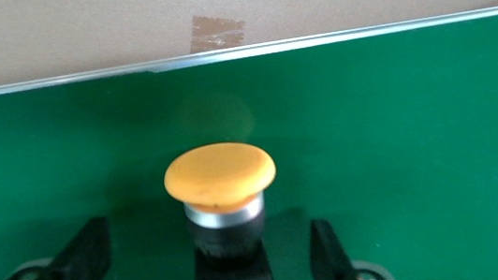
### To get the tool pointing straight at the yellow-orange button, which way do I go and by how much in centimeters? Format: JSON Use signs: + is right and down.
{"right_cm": 0.3, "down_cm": -3.7}

